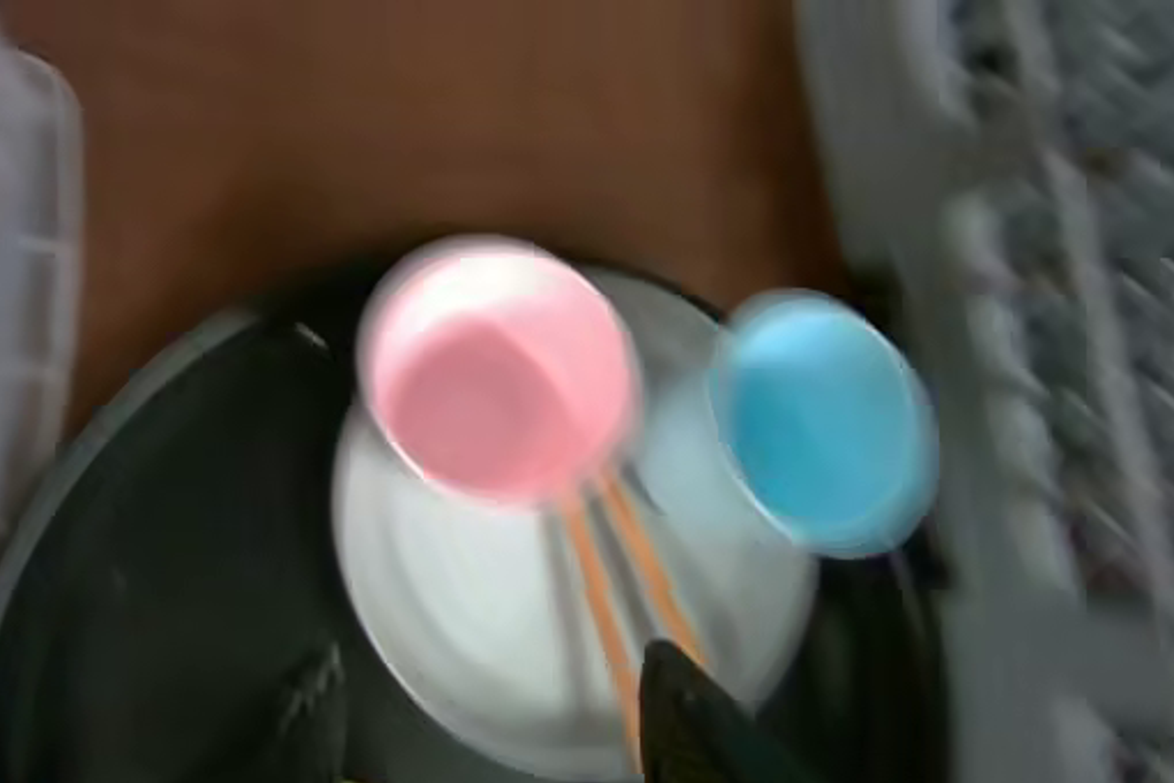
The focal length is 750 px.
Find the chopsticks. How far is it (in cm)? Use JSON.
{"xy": [601, 604], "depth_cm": 29.5}
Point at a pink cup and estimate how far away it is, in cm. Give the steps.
Location: (498, 371)
Opposite edges: (405, 460), (585, 279)
Span in pixels = sqrt((585 - 405)^2 + (460 - 279)^2) = 255 px
Real span ≈ 7.6 cm
Distance = focal length * real span / span in pixels = 750 * 7.6 / 255 = 22.4 cm
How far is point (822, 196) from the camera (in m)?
0.363
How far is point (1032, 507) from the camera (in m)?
0.278
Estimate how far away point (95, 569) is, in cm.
26.2
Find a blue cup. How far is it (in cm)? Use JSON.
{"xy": [820, 420], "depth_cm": 24.8}
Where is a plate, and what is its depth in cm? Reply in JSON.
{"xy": [498, 634], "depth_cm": 28.5}
